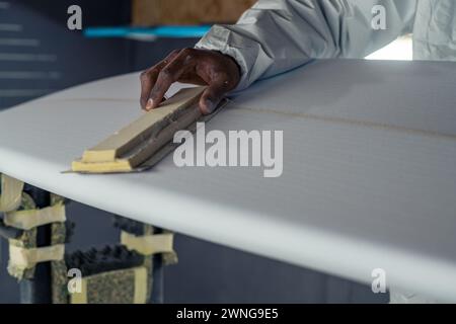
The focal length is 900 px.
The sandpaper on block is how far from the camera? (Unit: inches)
Roughly 43.5 inches.
